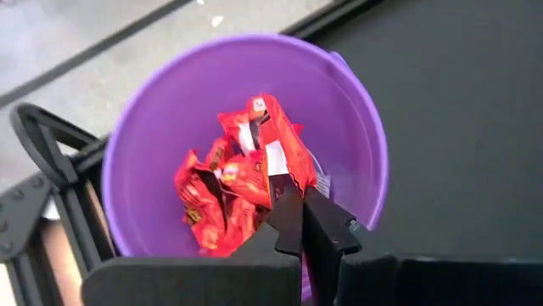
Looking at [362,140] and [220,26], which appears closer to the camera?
[362,140]

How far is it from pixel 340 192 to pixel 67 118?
1459 mm

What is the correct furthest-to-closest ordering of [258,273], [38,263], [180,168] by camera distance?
[38,263], [180,168], [258,273]

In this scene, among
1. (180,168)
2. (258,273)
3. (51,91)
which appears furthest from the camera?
(51,91)

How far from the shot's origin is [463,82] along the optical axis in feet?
0.861

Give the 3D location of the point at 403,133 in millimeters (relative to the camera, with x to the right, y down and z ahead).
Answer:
(120, -20, 253)

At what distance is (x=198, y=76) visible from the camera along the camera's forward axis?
17.3 cm

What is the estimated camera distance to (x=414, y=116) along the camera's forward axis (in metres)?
0.257

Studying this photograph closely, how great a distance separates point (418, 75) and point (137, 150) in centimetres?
25.8

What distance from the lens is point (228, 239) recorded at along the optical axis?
17.6 cm

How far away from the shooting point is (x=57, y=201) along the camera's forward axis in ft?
0.798

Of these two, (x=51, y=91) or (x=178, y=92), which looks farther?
(x=51, y=91)

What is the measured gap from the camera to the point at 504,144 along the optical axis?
242 mm

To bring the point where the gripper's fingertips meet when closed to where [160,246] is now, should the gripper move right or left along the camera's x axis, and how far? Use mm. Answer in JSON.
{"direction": "left", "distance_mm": 73}

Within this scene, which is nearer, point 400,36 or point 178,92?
point 178,92

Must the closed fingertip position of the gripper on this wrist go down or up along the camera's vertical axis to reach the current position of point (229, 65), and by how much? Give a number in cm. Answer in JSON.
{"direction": "up", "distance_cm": 7.6}

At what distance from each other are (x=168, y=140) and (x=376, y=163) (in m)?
0.132

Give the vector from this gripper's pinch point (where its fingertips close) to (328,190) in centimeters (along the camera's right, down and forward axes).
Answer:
(2.9, 0.6, 8.4)

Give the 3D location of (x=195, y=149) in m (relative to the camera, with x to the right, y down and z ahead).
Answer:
(-0.059, -0.005, 0.209)

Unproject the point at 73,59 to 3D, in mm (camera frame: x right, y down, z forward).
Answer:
(-997, -480, 1355)

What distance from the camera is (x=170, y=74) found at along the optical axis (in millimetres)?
161

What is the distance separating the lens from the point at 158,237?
0.156 meters

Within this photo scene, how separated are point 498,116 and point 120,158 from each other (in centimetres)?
30.9

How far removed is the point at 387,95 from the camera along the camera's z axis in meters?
0.265

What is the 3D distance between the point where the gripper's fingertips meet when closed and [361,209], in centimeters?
5.4

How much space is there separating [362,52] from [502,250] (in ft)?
0.700

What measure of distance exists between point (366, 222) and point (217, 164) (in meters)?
0.113
